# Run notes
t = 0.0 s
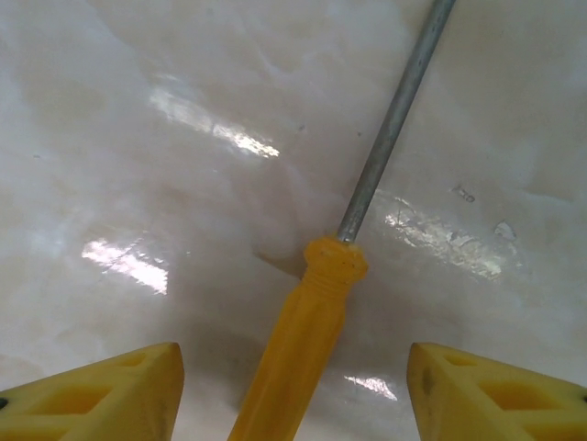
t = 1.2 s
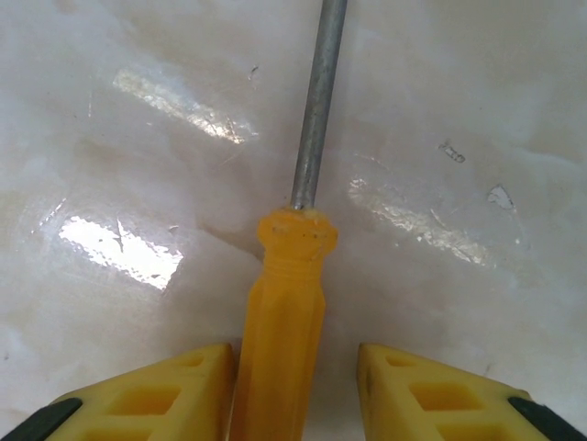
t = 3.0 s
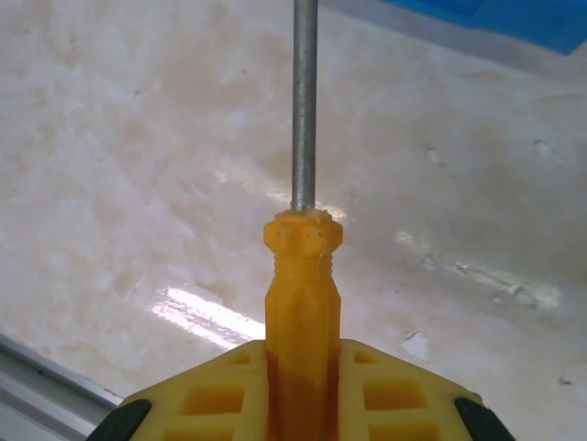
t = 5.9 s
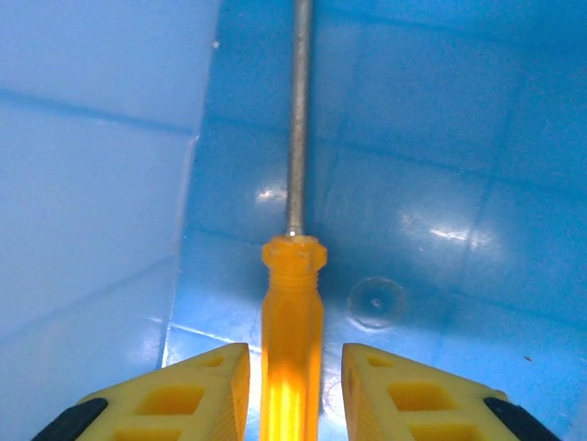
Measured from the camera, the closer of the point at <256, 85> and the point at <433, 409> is the point at <433, 409>.
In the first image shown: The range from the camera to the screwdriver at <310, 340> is 9 cm.
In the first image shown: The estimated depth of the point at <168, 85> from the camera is 10 cm.
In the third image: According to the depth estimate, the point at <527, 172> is 18 cm from the camera.
